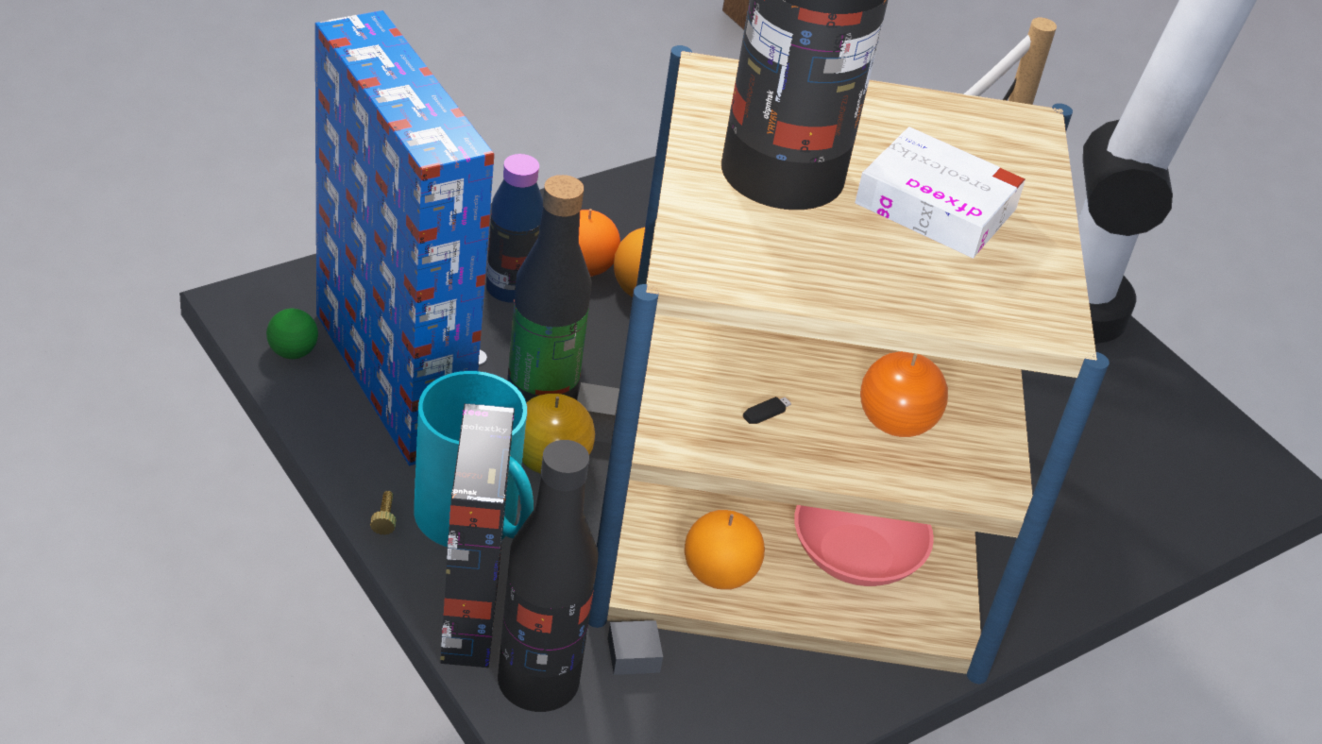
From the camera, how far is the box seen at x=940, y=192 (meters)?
Approximately 1.24 m.
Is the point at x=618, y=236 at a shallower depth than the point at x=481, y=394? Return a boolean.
False
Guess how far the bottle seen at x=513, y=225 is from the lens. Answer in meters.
Approximately 1.58 m.
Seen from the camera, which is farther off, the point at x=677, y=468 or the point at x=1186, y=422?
The point at x=1186, y=422.
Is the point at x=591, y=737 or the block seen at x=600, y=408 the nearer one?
The point at x=591, y=737.
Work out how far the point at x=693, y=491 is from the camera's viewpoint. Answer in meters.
Approximately 1.47 m.
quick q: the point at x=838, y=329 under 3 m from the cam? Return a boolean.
True
